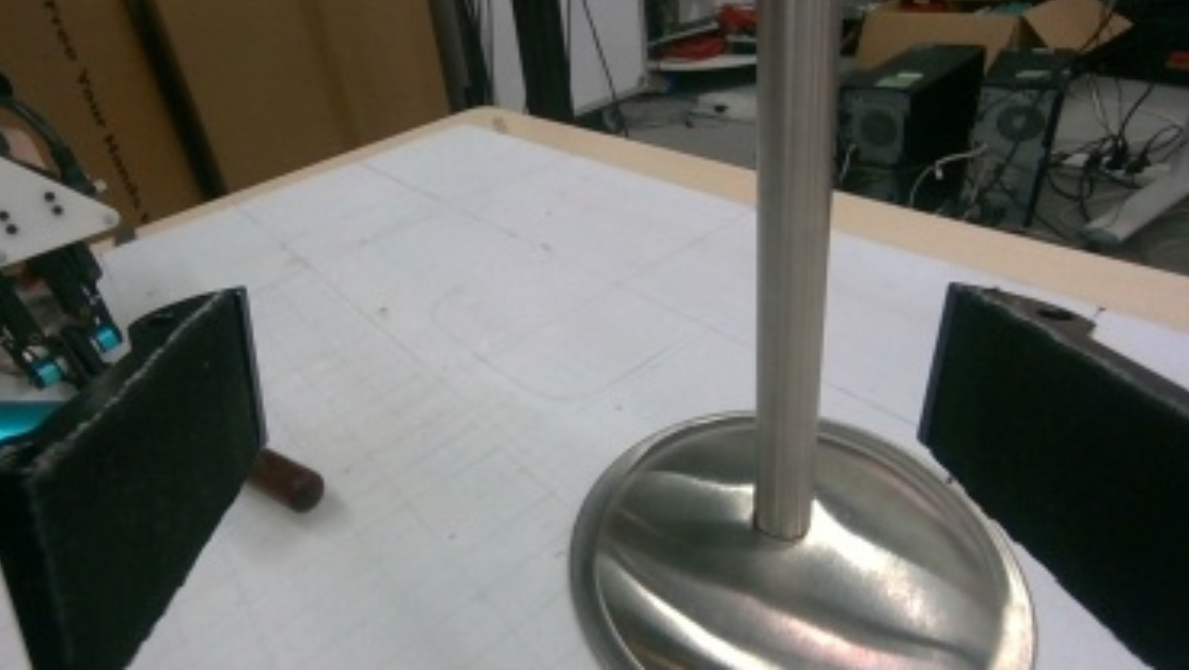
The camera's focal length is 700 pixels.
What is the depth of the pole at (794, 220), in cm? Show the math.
Physical size ≈ 1.7 cm
Opposite edges: (759, 220), (829, 221)
Size in pixels = √((829 − 759)² + (221 − 220)²) = 70 px
Distance from the camera = focal length × physical size ÷ size in pixels = 700 × 1.7 ÷ 70 = 17.0 cm
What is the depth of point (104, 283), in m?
0.56
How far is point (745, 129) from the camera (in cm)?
259.8
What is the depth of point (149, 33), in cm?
175.3
